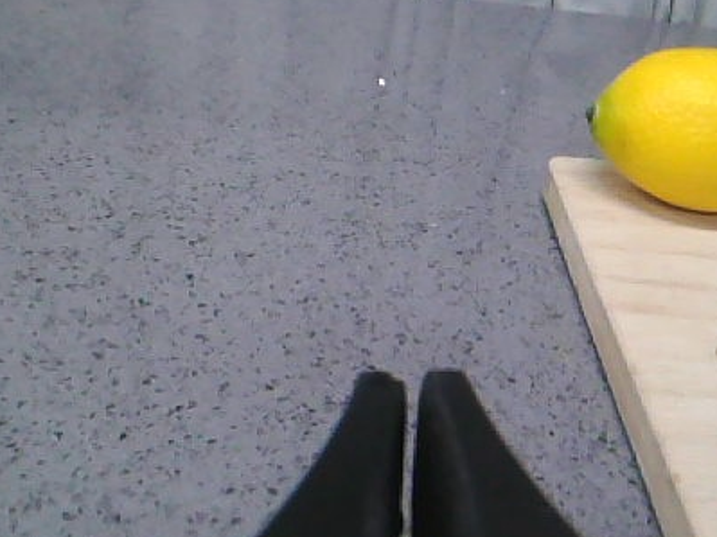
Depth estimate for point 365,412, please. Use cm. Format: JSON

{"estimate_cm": 10.1}

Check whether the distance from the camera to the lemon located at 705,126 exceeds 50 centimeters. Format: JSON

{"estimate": false}

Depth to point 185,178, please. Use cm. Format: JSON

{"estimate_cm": 37.9}

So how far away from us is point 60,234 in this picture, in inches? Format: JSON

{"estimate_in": 13.1}

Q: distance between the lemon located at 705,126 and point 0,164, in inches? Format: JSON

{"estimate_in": 11.1}

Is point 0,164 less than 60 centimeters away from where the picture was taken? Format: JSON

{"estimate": true}

